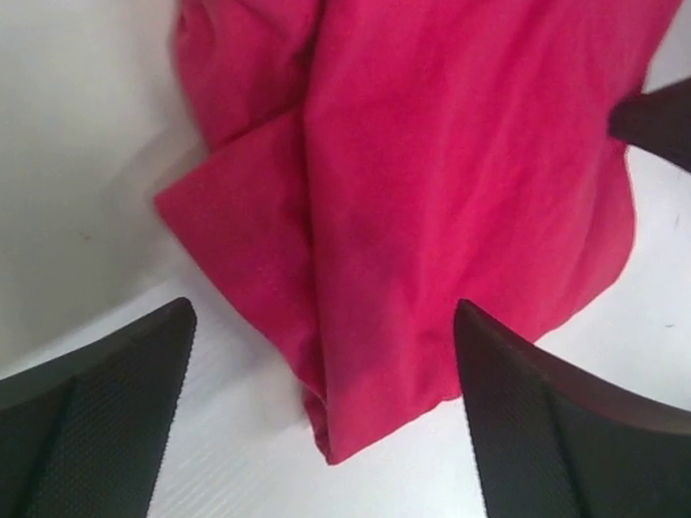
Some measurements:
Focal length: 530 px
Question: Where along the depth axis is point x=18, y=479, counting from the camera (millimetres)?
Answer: 70

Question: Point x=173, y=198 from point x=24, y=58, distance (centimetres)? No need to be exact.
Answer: 5

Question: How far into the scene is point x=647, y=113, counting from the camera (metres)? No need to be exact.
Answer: 0.25

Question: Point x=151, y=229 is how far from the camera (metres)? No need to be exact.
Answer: 0.15

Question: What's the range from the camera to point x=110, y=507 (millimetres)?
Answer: 98

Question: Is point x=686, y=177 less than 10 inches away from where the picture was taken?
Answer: Nope.

